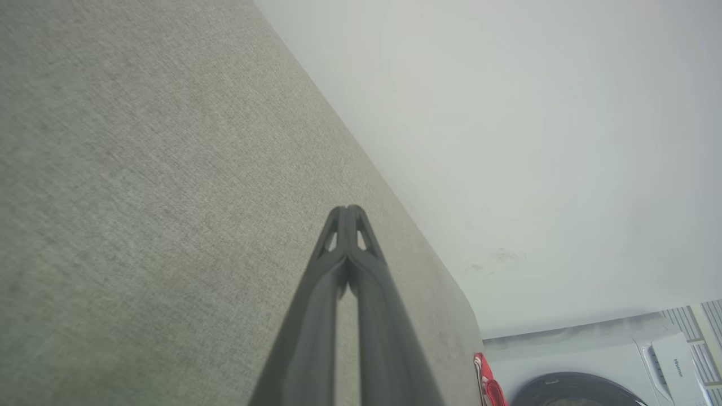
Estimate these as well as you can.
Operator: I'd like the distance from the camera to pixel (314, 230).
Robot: 25.5 centimeters.
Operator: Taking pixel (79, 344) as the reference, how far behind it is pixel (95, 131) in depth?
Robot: 2.9 centimeters.
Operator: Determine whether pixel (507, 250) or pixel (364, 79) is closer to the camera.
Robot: Pixel (364, 79).
